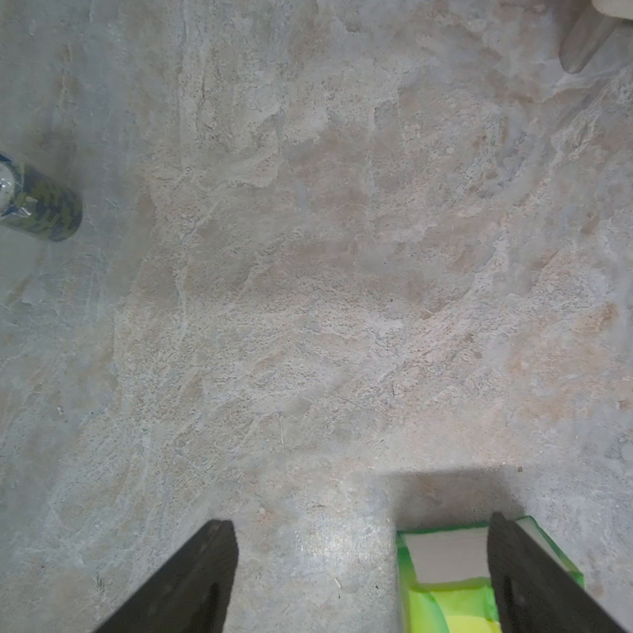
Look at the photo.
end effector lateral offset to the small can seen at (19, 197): left 8.0 in
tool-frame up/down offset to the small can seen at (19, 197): up 2.4 in
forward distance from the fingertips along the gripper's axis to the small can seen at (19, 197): 6.1 in
